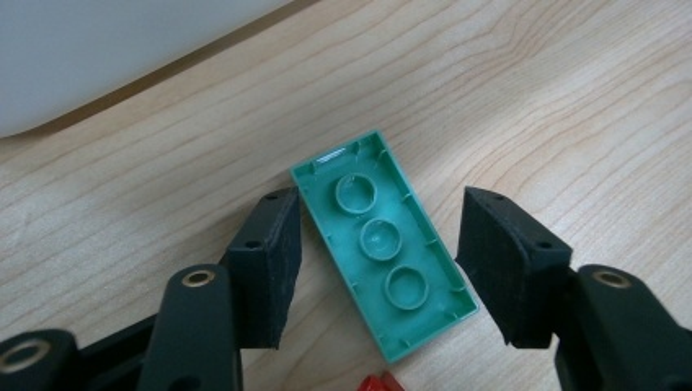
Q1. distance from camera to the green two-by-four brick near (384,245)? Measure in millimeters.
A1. 110

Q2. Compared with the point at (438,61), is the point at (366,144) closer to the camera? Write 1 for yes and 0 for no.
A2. 1

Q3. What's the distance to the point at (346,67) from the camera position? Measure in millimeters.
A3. 135

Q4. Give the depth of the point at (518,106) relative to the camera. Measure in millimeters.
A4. 138

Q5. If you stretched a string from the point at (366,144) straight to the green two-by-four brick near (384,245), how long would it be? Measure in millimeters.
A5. 33

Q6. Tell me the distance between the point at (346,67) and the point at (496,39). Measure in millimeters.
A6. 64

